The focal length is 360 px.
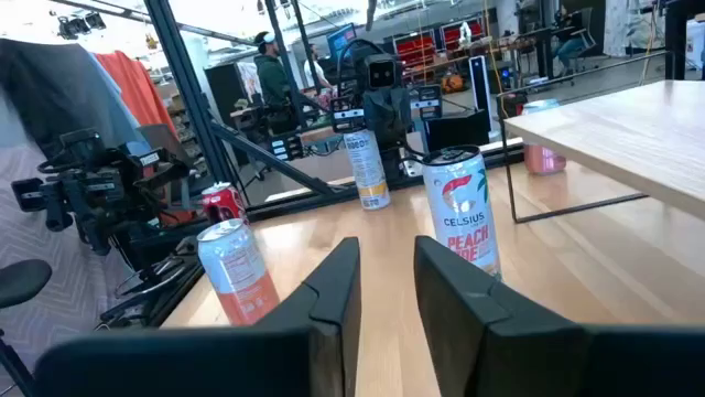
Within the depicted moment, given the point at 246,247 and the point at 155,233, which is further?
the point at 155,233

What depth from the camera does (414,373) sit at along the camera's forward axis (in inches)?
11.97

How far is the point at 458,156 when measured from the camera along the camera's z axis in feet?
1.06

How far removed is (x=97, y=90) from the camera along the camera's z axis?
4.998ft

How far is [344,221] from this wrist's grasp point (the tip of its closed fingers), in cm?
56.0

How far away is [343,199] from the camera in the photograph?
2.565 ft

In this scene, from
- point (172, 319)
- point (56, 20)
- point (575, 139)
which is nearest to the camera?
point (575, 139)

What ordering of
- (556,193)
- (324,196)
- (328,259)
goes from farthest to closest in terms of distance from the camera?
(324,196) → (556,193) → (328,259)

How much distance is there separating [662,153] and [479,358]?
0.854 ft

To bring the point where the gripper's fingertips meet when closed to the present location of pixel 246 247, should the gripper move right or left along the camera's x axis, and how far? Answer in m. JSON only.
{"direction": "left", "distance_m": 0.129}

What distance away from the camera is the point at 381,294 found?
1.379 ft

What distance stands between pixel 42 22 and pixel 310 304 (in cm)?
425.9

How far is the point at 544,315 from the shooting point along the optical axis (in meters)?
0.06

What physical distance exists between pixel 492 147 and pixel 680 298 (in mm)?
554

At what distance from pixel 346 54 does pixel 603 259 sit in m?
0.49

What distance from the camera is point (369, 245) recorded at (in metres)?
0.55

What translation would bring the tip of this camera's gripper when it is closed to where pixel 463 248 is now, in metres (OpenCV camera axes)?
(0.095, 0.029, 0.231)

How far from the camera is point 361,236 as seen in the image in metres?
0.58

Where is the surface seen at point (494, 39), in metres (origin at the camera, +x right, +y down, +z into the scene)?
(1.546, -1.722, 3.874)

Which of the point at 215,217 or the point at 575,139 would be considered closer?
the point at 575,139

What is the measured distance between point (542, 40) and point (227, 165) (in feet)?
13.67

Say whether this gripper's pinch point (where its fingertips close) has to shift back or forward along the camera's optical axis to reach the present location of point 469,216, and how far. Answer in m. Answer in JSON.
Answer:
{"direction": "forward", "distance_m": 0.218}

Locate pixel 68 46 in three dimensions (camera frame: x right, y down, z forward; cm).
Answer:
(-113.8, -60.9, 143.5)

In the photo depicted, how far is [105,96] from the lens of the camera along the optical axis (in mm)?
1557

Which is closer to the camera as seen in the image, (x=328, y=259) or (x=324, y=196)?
(x=328, y=259)

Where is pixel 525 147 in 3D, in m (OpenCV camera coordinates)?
(0.326, -0.095, 0.668)

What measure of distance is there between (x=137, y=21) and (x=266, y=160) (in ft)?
12.66
